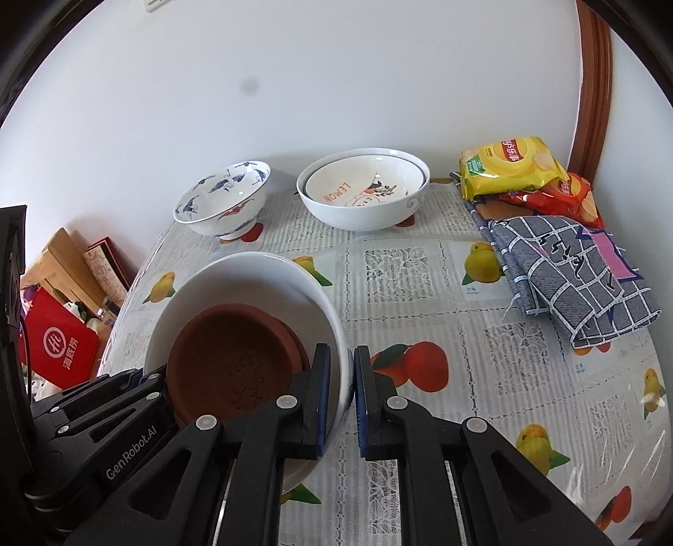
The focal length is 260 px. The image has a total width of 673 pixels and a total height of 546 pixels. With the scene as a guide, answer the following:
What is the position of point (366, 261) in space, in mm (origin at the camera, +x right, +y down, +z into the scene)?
(30, -31, 321)

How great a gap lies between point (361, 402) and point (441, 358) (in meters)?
0.183

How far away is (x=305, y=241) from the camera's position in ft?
1.220

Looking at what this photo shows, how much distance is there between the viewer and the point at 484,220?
0.343 m

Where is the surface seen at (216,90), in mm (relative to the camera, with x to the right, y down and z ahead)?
(-225, -353, 325)

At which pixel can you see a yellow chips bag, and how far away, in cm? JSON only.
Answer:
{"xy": [511, 166], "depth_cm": 30.5}

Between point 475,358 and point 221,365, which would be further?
point 475,358

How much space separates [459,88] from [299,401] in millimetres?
515

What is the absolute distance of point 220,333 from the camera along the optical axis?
126 millimetres

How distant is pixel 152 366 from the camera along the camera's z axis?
0.116 meters

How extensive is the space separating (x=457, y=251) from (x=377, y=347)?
0.548 ft

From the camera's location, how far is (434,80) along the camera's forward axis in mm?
321

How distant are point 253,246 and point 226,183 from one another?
0.168 meters

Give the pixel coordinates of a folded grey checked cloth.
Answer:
(563,269)

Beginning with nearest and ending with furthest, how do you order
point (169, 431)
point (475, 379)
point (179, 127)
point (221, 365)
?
1. point (169, 431)
2. point (221, 365)
3. point (475, 379)
4. point (179, 127)

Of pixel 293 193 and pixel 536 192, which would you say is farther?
pixel 293 193

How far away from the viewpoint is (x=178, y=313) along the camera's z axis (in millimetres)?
133

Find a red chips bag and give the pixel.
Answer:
[563, 197]

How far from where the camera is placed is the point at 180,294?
0.434 ft

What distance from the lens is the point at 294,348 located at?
11.7cm
